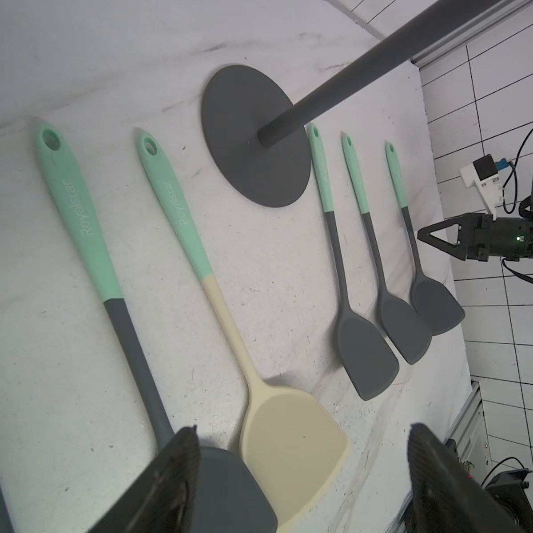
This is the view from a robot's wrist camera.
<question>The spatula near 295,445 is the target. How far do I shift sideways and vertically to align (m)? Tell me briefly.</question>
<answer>Slide 0.004 metres to the left and 0.168 metres down.</answer>
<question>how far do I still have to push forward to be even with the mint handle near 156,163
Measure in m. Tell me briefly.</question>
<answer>Roughly 0.181 metres ahead of the tips.</answer>
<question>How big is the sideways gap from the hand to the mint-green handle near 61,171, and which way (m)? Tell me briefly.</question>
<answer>Approximately 0.151 metres to the left.</answer>
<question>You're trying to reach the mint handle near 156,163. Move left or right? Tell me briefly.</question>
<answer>It's left for the mint handle near 156,163.</answer>
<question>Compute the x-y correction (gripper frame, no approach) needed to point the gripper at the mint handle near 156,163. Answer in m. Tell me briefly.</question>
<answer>Shift 0.112 metres to the left and 0.051 metres up.</answer>
